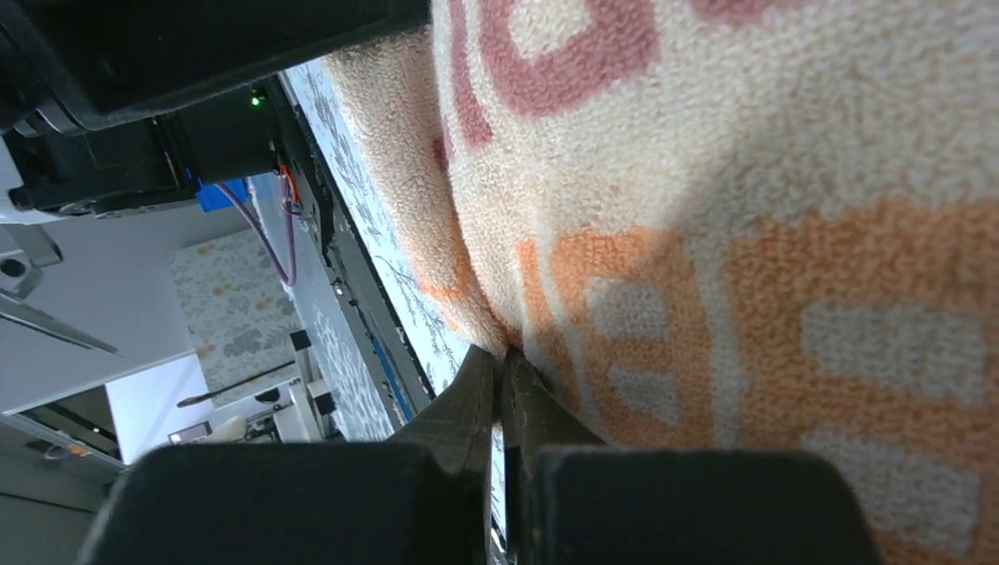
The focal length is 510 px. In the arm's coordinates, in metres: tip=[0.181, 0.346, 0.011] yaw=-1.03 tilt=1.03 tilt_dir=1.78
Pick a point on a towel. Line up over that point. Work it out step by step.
Towel: pixel (685, 177)
Spot straight below the gripper: (501, 347)
Error right in the image ≈ 0.054 m
Error up in the image ≈ 0.073 m
Image right, in the arm's axes = (cos(yaw), sin(yaw)) = (cos(-1.03), sin(-1.03)) = (0.515, -0.857)
Image up, in the arm's axes = (-sin(yaw), cos(yaw)) = (0.857, 0.515)
Move = error right × image right + error up × image up = 0.054 × (0.515, -0.857) + 0.073 × (0.857, 0.515) = (0.090, -0.009) m
Target = tip + move = (0.181, 0.346) + (0.090, -0.009) = (0.271, 0.337) m
Distance to move = √(0.090² + (-0.009)²) = 0.090 m
Already lined up (within 0.02 m)? 0.090 ≥ 0.02, so no
